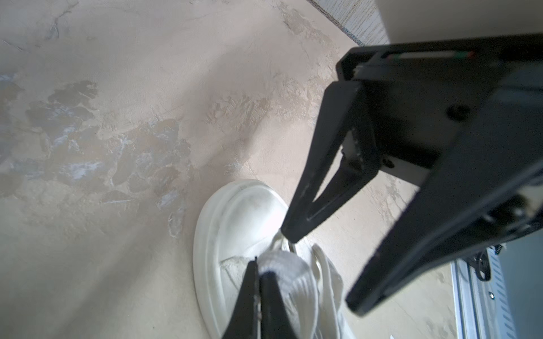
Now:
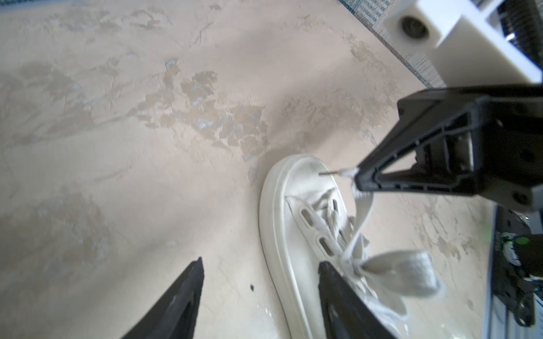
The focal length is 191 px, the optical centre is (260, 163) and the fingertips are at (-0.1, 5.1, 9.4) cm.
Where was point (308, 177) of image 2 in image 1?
[249, 220]
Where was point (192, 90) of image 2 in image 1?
[52, 119]
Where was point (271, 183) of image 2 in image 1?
[201, 240]
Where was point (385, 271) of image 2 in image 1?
out of view
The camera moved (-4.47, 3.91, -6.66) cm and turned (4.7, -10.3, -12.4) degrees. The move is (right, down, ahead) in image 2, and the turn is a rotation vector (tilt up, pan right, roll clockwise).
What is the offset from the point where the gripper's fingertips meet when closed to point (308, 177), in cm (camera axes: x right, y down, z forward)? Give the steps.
In image 1: (249, 220)
Lens distortion: small
With the camera's turn undone = (249, 220) rotated by (-4.7, 10.3, 12.4) degrees = (269, 237)
Parallax in y = 237 - 177 = 60 px
Pixels from centre = 237 - 163 = 74 px
Depth = (focal length × move down - pixels from centre × move ahead) / parallax = (191 × 3.91 - 74 × (-6.66)) / 60 = (746.81 - (-492.84)) / 60 = 1239.65 / 60 = 20.7 cm
Right of the camera = (x - centre x) × depth / focal length = (308 - 260) × 20.7 / 191 = 5.2 cm
Down from the camera = (y - centre y) × depth / focal length = (177 - 163) × 20.7 / 191 = 1.5 cm
From the fingertips = (right, down, depth) - fingertips = (5.2, 1.5, 20.7) - (-0.1, 5.1, 9.4) = (5.3, -3.6, 11.3) cm
Between the fingers? no
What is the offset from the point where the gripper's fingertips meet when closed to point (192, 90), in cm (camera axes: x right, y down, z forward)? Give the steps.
In image 1: (52, 119)
Lens distortion: small
With the camera's turn undone = (52, 119) rotated by (-4.7, 10.3, 12.4) degrees = (128, 107)
Parallax in x = 128 - 192 = -64 px
Pixels from centre = 128 - 260 = -132 px
Depth = (focal length × move right - pixels from centre × move ahead) / parallax = (191 × (-4.47) - (-132) × (-6.66)) / (-64) = (-853.77 - 879.12) / (-64) = -1732.89 / (-64) = 27.1 cm
Right of the camera ≈ -9.6 cm
Down from the camera ≈ -9.7 cm
From the fingertips = (right, down, depth) - fingertips = (-9.6, -9.7, 27.1) - (-0.1, 5.1, 9.4) = (-9.5, -14.8, 17.7) cm
Between the fingers? no
